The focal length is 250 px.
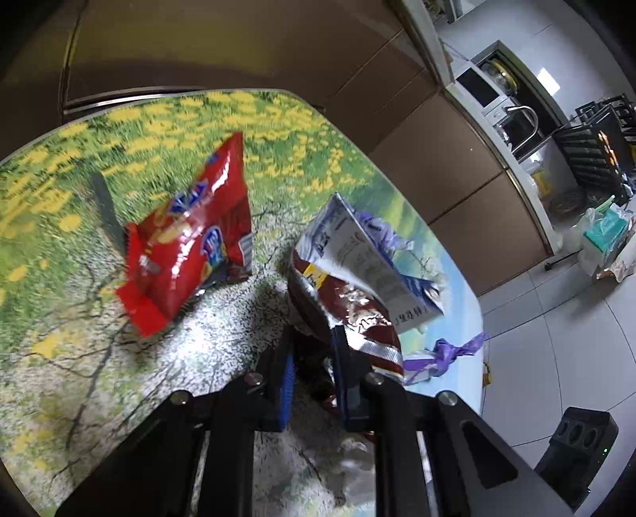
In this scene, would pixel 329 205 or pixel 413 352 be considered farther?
pixel 413 352

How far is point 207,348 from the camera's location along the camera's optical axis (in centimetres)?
11.8

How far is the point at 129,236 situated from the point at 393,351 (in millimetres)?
158

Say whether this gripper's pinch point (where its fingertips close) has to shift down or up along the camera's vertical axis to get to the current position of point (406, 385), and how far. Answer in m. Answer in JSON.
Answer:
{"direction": "down", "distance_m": 0.073}

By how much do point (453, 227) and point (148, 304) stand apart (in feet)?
3.851

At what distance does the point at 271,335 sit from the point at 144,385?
82 millimetres

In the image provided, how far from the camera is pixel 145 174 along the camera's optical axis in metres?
0.137

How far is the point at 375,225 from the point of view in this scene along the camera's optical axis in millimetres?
223

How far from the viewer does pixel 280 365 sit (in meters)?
0.086

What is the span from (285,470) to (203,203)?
0.145m

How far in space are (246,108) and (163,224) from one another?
233mm

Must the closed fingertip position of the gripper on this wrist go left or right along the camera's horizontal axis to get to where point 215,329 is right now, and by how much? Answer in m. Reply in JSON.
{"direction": "left", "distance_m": 0.055}

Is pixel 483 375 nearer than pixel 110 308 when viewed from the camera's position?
No

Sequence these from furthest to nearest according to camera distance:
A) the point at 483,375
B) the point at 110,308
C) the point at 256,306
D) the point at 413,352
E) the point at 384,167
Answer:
1. the point at 384,167
2. the point at 483,375
3. the point at 413,352
4. the point at 256,306
5. the point at 110,308

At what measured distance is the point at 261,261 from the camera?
0.546ft

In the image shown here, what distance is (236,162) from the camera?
103mm

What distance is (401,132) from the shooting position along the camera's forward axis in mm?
947

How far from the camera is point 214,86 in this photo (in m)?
0.278

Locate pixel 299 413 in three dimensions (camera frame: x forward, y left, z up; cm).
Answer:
(12.9, 0.9, -8.8)

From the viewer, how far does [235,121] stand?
0.749 feet

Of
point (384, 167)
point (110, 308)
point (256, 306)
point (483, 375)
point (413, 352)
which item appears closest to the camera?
point (110, 308)

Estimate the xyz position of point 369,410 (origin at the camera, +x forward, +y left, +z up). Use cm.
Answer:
(6.6, -1.7, -4.5)

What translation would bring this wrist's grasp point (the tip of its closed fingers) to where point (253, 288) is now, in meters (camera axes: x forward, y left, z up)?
(0.022, 0.039, 0.022)

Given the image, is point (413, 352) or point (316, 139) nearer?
point (413, 352)

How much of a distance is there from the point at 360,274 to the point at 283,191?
10.9 centimetres

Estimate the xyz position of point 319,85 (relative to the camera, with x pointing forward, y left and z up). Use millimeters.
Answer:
(426, -11, 399)

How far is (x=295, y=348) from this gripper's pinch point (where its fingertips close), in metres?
0.025
